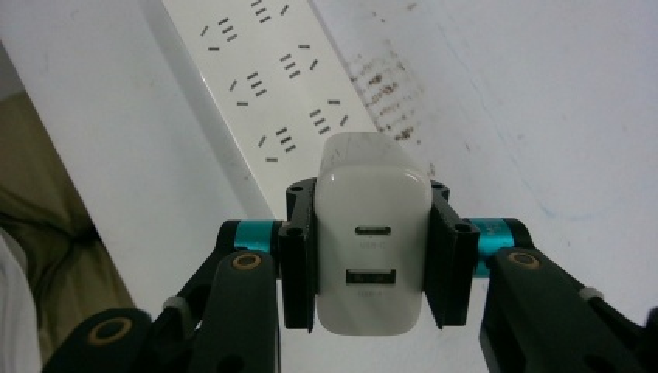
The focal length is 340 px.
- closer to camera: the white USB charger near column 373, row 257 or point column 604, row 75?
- The white USB charger near column 373, row 257.
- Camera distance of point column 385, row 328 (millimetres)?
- 101 millimetres.
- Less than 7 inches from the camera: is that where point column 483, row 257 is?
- Yes.
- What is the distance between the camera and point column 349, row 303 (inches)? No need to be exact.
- 4 inches.
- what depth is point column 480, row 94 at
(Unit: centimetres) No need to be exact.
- 25 centimetres.
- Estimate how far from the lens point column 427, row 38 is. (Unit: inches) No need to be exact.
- 10 inches.
